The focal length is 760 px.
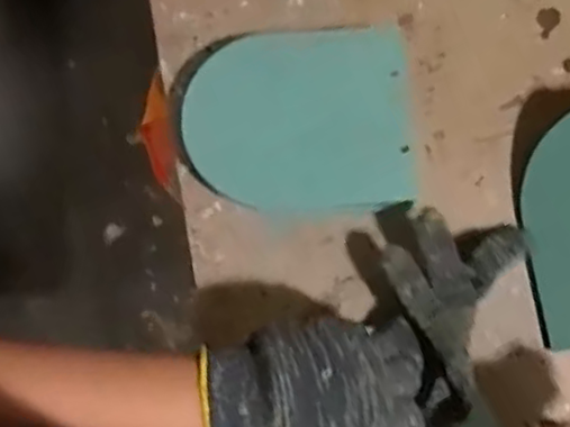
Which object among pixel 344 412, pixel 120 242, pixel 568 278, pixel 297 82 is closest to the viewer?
pixel 344 412

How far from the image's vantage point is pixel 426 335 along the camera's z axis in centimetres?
52.6

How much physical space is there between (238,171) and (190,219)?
0.06 meters

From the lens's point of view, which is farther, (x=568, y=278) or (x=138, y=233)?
(x=138, y=233)

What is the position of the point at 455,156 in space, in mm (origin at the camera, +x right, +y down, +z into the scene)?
(139, -46, 615)

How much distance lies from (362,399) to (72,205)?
1.14 meters

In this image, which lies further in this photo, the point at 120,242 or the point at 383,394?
the point at 120,242

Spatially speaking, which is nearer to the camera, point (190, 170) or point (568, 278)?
point (568, 278)

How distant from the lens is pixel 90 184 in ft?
4.95

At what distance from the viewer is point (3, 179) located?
1.47 metres

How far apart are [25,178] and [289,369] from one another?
1.15m

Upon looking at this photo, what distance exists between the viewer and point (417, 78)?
0.64 m

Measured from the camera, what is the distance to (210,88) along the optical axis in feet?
1.99

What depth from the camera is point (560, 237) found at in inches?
21.99

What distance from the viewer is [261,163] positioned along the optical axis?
61.0cm

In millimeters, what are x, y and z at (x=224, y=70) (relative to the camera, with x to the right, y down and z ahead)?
(-49, -115, 609)

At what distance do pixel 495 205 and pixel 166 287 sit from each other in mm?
982

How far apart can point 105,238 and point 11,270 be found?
0.18m

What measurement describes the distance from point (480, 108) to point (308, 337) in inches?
10.69

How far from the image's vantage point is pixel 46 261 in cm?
144.7

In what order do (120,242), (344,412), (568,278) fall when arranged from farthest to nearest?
1. (120,242)
2. (568,278)
3. (344,412)

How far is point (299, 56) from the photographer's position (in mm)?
612

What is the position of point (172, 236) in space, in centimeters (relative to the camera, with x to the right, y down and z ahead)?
(-22.1, 4.5, 149.5)
